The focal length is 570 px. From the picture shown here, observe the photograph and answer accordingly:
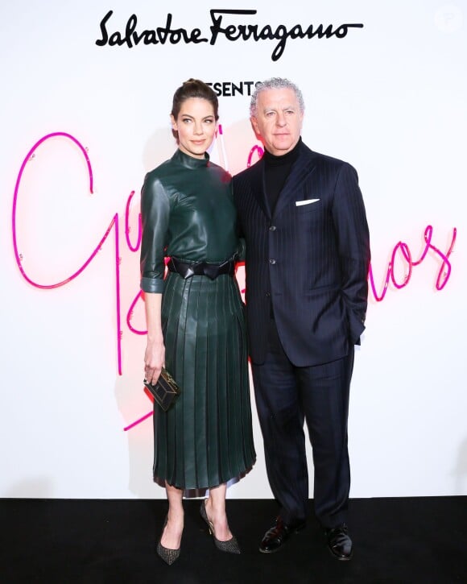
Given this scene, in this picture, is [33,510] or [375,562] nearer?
[375,562]

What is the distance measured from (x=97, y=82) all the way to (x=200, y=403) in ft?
5.20

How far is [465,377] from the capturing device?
2.89 m

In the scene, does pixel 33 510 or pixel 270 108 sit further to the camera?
pixel 33 510

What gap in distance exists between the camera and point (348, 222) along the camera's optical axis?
2.26 metres

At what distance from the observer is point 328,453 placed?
2.48m

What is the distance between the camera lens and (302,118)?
237cm

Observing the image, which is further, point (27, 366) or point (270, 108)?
point (27, 366)

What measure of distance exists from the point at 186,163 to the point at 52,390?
1421 mm

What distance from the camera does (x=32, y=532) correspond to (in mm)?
2711

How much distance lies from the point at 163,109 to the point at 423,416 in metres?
1.99

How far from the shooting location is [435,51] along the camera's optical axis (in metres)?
2.67

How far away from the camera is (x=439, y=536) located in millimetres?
2588

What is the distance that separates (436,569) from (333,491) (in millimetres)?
501

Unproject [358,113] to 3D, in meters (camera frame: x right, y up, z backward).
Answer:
(0.59, 0.84, -2.70)

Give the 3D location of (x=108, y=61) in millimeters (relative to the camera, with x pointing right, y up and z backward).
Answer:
(-591, 1086, -2709)

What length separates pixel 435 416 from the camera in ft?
9.56

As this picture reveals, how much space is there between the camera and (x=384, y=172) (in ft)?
9.00

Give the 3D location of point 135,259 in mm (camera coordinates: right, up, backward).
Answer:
(-483, 159, -2836)

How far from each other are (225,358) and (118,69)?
4.78ft

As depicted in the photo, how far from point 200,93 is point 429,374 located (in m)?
1.76
